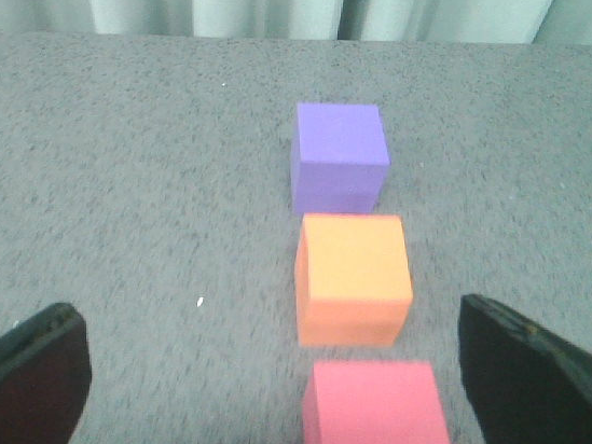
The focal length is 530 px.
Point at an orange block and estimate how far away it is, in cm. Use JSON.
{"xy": [353, 283], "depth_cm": 29.2}
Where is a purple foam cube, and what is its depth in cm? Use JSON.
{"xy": [341, 162], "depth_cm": 35.5}
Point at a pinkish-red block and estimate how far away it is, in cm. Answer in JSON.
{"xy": [376, 442], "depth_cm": 24.2}
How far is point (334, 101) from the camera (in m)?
0.483
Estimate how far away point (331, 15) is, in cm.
52.9
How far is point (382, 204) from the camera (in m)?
0.411
